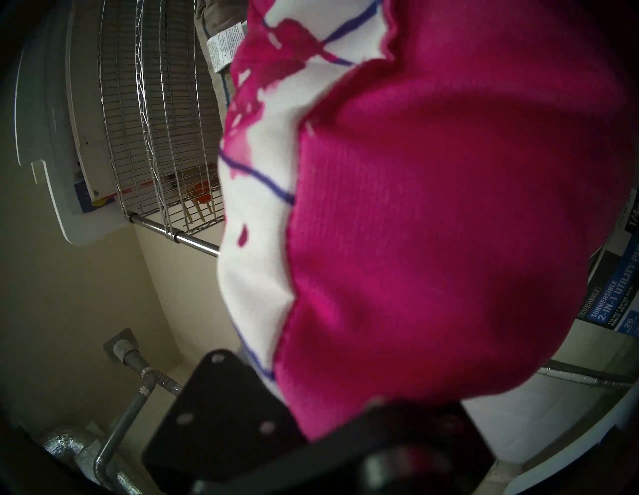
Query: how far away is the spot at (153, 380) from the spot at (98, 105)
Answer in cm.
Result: The distance is about 197 cm.
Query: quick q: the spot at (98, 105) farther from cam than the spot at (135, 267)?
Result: no
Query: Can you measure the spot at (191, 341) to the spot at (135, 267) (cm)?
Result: My estimate is 84 cm.
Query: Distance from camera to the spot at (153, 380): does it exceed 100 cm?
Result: yes
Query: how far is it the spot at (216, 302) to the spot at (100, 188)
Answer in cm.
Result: About 119 cm apart.
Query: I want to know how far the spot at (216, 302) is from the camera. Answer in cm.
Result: The spot at (216, 302) sits about 163 cm away.
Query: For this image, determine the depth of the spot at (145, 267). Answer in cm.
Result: Estimated at 195 cm.
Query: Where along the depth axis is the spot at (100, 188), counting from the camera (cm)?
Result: It's roughly 58 cm from the lens.
